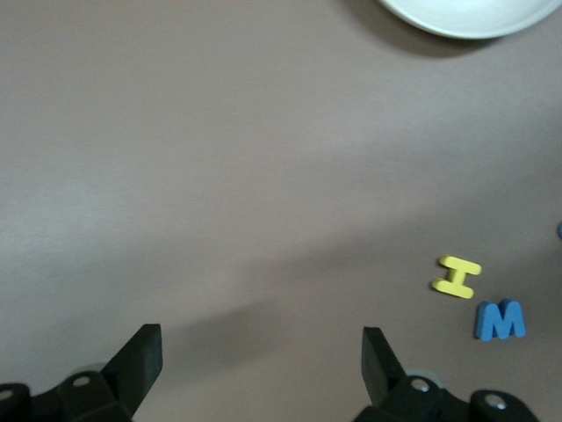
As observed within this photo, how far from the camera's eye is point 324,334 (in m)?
0.275

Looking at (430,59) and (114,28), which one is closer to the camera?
(114,28)

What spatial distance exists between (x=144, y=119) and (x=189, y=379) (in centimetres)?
20.3

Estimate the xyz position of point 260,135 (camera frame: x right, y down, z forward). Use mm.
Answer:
(-18, -60, 259)

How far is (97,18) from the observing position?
0.243m

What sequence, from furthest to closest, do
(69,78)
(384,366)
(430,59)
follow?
1. (430,59)
2. (69,78)
3. (384,366)

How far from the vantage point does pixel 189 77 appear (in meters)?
0.251

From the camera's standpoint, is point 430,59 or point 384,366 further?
point 430,59

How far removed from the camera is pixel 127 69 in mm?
247

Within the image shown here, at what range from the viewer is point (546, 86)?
28.0cm

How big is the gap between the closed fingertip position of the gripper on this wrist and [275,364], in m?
0.123

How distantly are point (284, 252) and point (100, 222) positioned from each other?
0.140 metres

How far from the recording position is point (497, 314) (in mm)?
280

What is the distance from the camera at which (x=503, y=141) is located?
27.9 centimetres

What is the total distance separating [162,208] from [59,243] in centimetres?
8.0

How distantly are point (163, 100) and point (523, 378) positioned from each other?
377 mm

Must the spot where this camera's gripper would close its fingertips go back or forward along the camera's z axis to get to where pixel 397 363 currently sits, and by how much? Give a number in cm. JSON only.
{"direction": "back", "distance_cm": 4.5}

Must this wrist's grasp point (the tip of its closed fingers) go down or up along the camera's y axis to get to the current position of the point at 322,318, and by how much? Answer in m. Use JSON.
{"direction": "down", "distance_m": 0.021}

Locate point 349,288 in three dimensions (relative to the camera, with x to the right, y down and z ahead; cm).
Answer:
(5.3, 6.0, 27.5)

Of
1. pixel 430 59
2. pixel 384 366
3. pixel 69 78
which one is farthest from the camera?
pixel 430 59

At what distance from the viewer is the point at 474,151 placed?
0.277m

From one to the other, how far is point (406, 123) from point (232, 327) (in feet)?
0.696

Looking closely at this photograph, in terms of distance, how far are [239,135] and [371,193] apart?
11.3 cm

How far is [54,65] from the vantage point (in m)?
0.242

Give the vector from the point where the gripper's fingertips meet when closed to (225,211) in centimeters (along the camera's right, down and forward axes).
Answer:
(-3.4, -6.5, 9.6)

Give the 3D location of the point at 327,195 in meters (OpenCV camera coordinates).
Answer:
(0.035, -0.015, 0.268)
